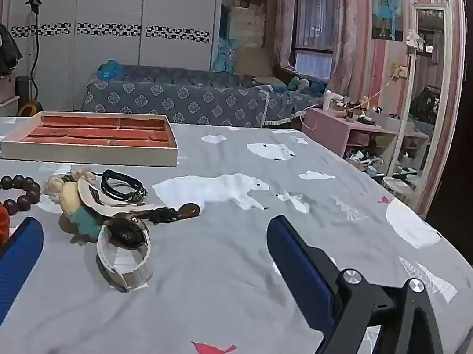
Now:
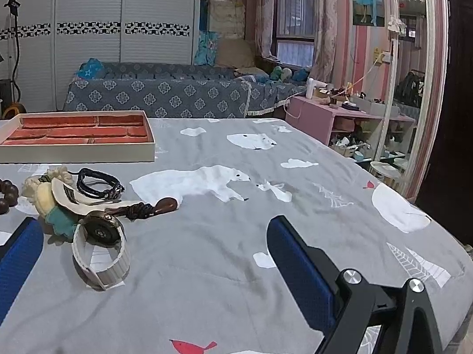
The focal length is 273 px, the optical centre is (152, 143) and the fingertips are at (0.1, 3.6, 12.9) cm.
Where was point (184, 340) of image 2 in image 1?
[206, 342]
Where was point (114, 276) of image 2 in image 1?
[139, 277]
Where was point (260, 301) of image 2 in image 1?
[279, 307]
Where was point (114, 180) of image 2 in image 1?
[137, 183]
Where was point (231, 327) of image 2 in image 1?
[251, 331]
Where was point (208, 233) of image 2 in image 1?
[230, 240]
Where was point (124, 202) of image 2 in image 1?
[148, 206]
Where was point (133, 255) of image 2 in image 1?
[157, 258]
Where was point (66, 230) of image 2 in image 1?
[90, 231]
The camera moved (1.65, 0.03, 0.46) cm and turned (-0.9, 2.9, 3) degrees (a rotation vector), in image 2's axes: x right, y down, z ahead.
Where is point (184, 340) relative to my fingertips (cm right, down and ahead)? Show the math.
In image 1: (206, 342)
Lens distortion: too large to triangulate
Depth by eye ≈ 16.3 cm
Right of the camera ≈ 2.4 cm
Down from the camera ≈ 14.7 cm
Offset = (right, down, depth) − fingertips = (2.4, 14.7, 16.3) − (0.1, 3.6, 12.9) = (2.3, 11.1, 3.4) cm
Between the fingers? no
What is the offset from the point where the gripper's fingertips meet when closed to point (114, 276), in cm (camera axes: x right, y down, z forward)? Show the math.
In image 1: (139, 277)
Lens distortion: too large to triangulate
Depth by eye ≈ 21.5 cm
Right of the camera ≈ -3.2 cm
Down from the camera ≈ 11.5 cm
Offset = (right, down, depth) − fingertips = (-3.2, 11.5, 21.5) − (0.1, 3.6, 12.9) = (-3.3, 7.9, 8.6) cm
Between the fingers? no
